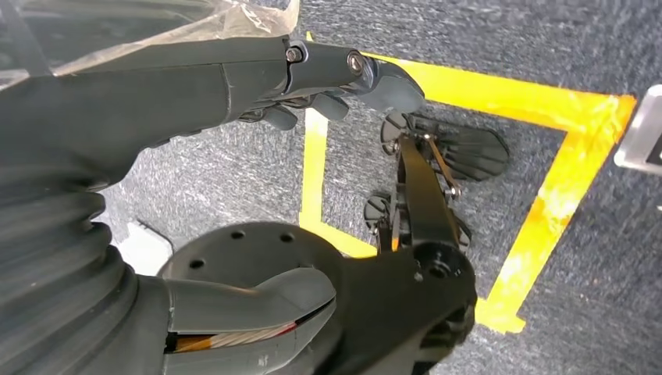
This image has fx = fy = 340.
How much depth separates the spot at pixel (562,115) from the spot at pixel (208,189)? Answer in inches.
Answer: 25.3
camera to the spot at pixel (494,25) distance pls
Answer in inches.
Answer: 21.1
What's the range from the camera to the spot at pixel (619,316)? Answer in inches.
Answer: 24.1
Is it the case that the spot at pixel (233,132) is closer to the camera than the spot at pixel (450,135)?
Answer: no
